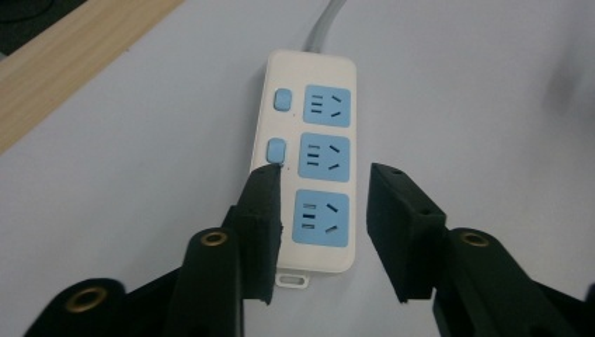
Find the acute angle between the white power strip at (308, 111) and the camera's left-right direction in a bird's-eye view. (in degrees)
86°.
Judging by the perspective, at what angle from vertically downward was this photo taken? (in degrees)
23°.
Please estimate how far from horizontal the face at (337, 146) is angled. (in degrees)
1°.
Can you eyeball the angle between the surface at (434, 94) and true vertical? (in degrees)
90°.
